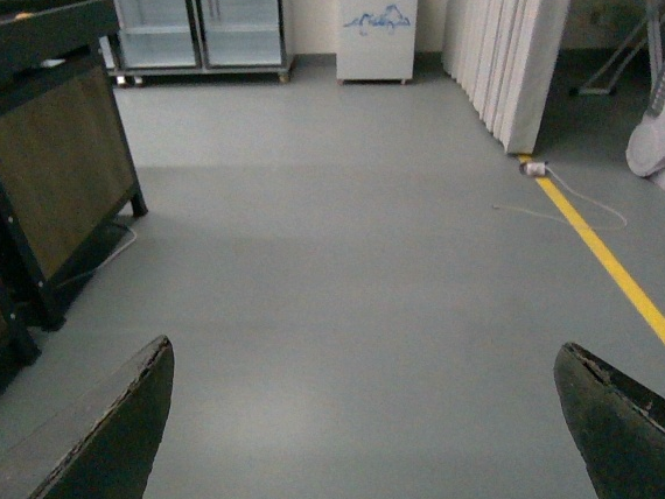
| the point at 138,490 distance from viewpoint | 0.084 metres |
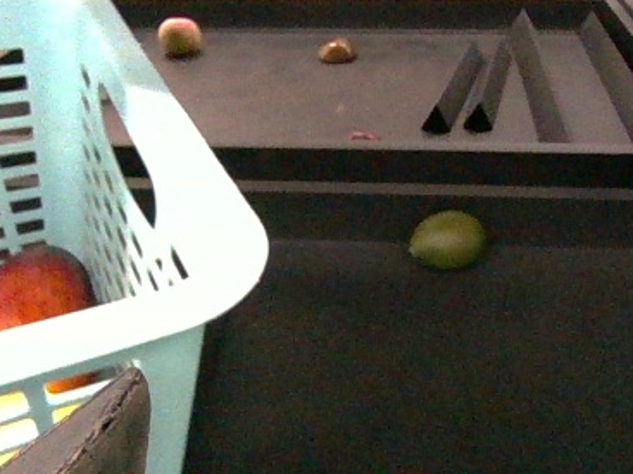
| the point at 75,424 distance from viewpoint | 0.085 metres |
